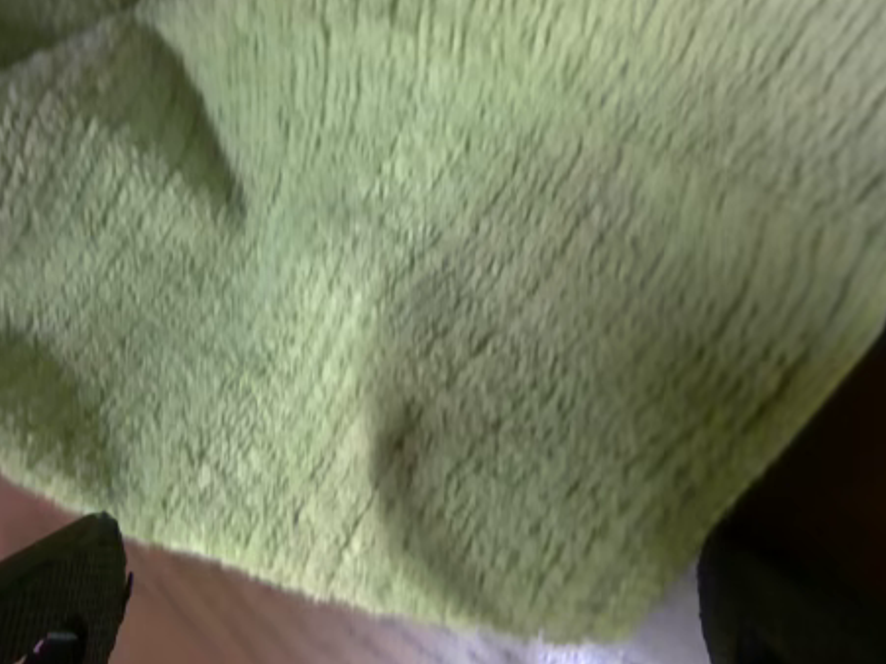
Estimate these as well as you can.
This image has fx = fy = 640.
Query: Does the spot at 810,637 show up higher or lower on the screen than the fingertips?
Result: lower
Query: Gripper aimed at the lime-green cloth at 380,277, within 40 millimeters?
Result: yes
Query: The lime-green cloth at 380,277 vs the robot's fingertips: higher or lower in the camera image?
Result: higher
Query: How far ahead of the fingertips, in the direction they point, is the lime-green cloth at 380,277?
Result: 4.8 centimeters
